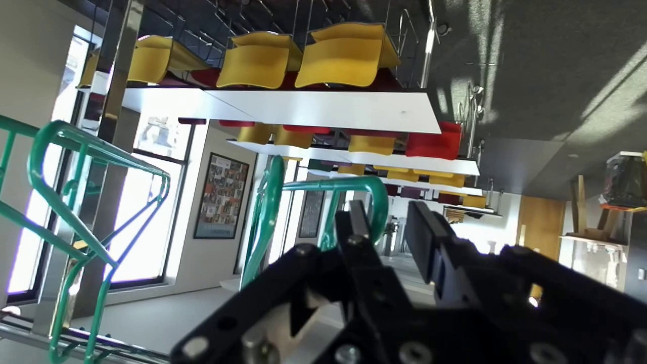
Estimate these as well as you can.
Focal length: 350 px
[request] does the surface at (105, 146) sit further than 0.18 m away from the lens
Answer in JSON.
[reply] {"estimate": true}
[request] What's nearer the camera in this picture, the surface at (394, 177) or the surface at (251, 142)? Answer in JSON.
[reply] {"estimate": "surface at (251, 142)"}
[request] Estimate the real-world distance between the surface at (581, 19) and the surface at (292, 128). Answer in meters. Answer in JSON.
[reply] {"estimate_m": 2.20}
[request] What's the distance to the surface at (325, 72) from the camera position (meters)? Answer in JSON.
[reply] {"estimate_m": 1.81}
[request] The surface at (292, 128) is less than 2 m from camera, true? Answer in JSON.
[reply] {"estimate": false}
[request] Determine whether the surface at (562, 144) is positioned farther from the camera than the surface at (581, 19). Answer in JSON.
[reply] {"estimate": true}
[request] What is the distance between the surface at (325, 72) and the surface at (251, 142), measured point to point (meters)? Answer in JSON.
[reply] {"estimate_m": 2.58}
